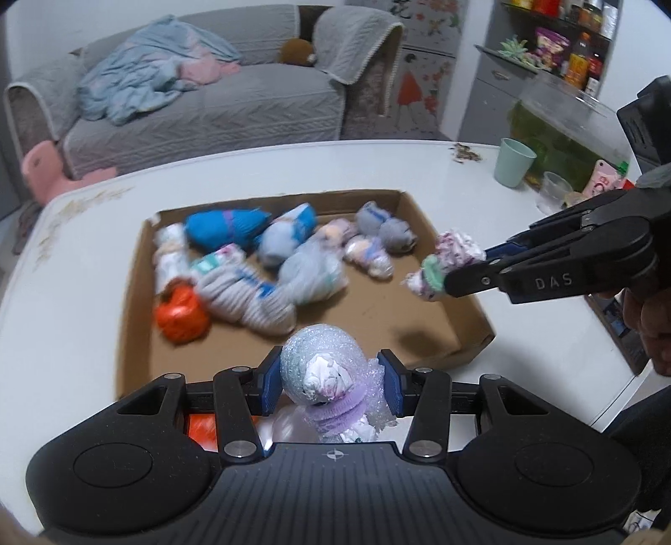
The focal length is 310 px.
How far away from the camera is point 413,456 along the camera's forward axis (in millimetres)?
62

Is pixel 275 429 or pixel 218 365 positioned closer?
pixel 275 429

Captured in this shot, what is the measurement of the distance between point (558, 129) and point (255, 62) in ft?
4.50

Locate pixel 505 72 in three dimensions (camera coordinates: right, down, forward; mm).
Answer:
(739, -957, 994)

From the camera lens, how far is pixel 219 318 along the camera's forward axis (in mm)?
286

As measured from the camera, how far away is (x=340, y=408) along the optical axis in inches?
4.86

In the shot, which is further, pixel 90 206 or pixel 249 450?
pixel 90 206

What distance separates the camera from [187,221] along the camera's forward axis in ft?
1.03

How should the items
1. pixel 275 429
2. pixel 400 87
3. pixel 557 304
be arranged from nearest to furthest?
pixel 275 429, pixel 557 304, pixel 400 87

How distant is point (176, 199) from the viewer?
15.95 inches

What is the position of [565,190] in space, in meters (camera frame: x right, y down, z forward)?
(0.426, -0.191, 0.456)

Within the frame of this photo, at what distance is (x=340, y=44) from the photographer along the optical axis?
36.86 inches

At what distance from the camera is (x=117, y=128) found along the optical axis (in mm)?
814

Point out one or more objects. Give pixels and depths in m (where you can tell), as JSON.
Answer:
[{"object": "shallow cardboard tray", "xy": [469, 335], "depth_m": 0.275}, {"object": "orange bag", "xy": [181, 319], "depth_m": 0.247}, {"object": "grey knit roll", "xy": [248, 299], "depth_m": 0.263}, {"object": "purple band", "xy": [340, 411]}, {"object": "blue roll", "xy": [227, 227], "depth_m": 0.310}]

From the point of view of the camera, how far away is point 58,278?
30.1 cm

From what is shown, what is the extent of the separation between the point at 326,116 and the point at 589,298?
3.473ft

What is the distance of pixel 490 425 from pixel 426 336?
0.742ft

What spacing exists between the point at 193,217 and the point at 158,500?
0.32m
